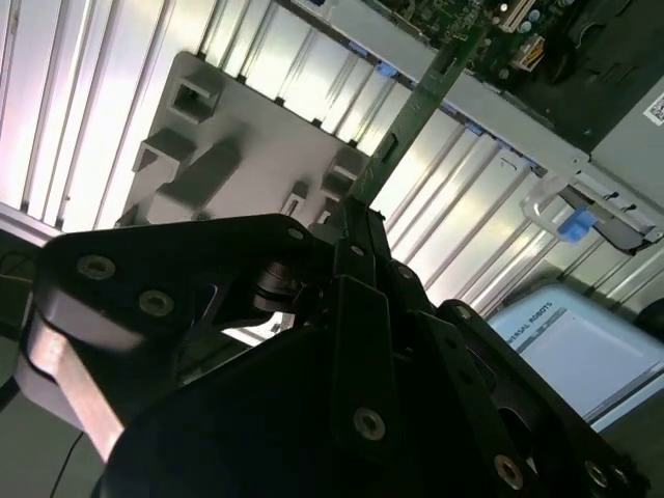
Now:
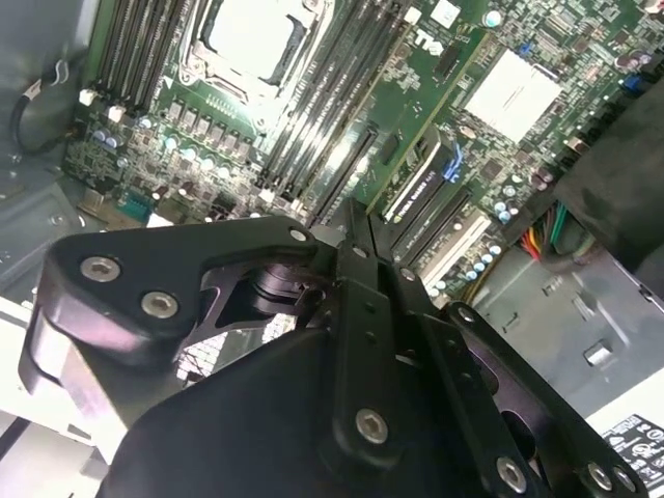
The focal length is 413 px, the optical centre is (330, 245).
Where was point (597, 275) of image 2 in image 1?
out of view
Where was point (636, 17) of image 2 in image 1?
out of view
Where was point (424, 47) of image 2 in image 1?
out of view
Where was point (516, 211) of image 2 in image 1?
out of view
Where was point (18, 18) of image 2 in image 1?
out of view
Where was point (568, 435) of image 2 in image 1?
on the gripper
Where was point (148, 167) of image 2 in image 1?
out of view
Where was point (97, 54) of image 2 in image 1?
out of view
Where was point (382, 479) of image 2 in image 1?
on the gripper
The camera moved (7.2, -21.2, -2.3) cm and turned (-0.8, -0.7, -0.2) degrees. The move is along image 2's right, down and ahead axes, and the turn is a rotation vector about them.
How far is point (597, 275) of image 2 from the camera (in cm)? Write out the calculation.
Match in image 1: out of view, so can't triangulate
Depth ≈ 23.4 cm
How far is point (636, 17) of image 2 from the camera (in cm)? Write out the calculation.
Match in image 1: out of view, so can't triangulate
Depth ≈ 23.5 cm
